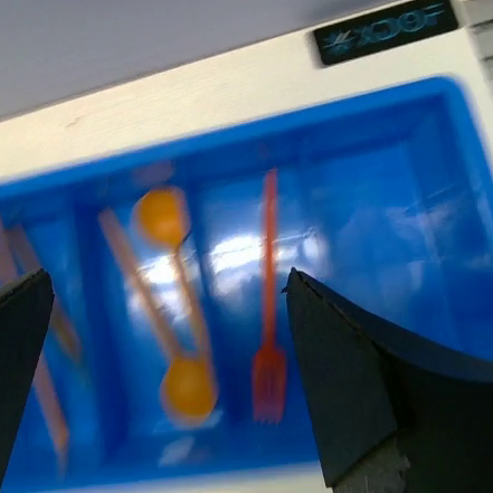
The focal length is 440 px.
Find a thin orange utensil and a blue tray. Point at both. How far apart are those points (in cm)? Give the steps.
Thin orange utensil: pixel (269, 359), depth ≈ 31.8 cm
Blue tray: pixel (391, 214), depth ≈ 32.1 cm
Offset across the image ≈ 13.9 cm
Depth offset = 32.1 - 31.8 = 0.3 cm
Total distance = √(offset across the image² + depth offset²) = √(13.9² + 0.3²) = 13.9 cm
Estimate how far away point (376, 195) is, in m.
0.325
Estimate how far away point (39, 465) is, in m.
0.288
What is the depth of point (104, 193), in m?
0.326
